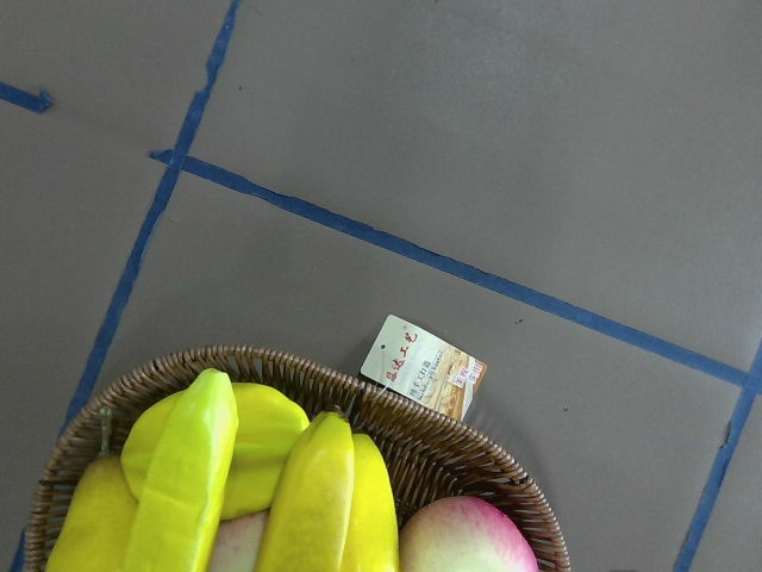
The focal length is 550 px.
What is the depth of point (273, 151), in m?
0.355
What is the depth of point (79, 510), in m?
0.293
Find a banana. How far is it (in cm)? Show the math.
Location: (305, 533)
Opposite edges: (277, 488), (350, 502)
Size in pixels = √((350 - 277)² + (502 - 488)²) = 74 px
Real size ≈ 3.6 cm
Distance from the camera = focal length × real size / size in pixels = 550 × 3.6 / 74 = 26.8 cm
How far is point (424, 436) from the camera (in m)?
0.330
